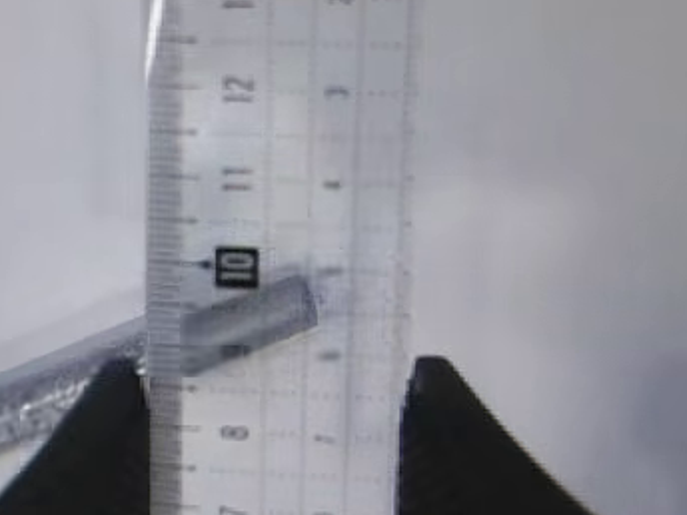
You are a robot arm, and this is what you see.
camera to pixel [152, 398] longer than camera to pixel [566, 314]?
No
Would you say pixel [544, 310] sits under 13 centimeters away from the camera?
No
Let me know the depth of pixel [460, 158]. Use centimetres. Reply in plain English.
The range from the camera to pixel [460, 158] is 22.0 centimeters.
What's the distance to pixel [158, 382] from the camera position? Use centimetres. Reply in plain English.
The estimated depth of pixel [158, 382] from the camera is 11.2 centimeters.
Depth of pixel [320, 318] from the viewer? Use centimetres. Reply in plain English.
The camera is separated from pixel [320, 318] by 11.1 centimeters.
